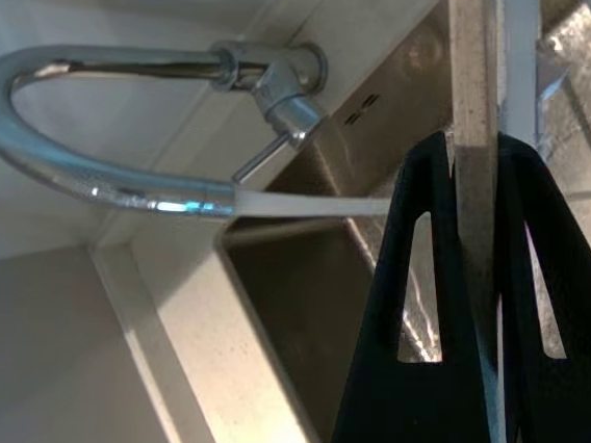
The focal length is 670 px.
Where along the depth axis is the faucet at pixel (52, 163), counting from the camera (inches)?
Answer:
Roughly 15.8 inches
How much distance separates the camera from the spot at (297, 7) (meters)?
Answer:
Roughly 0.738 meters
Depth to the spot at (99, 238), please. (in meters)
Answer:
Roughly 1.062 meters
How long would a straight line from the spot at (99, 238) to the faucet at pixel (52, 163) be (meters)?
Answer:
Roughly 0.680 meters
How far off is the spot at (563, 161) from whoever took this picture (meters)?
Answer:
Roughly 0.727 meters
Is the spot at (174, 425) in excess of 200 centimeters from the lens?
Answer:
Nope
